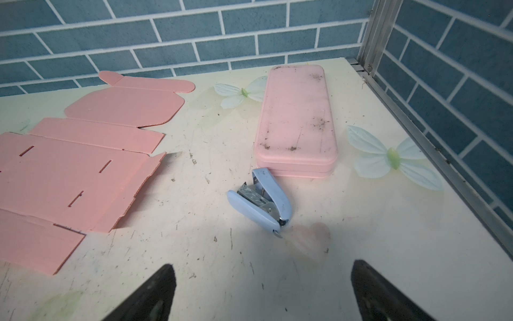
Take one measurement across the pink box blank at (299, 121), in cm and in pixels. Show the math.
Real size ≈ 8.6 cm
Endpoints: (259, 121), (332, 121)
Size in pixels = 332 − 259 = 73 px
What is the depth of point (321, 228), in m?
0.170
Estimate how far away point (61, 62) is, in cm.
37.1
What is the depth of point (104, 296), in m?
0.149
